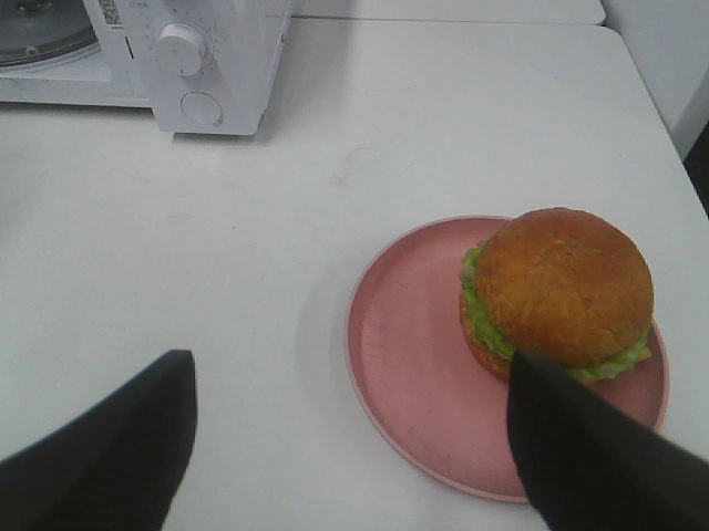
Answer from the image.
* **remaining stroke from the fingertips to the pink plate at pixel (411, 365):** 217 mm
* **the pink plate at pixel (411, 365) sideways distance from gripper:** 42 mm right
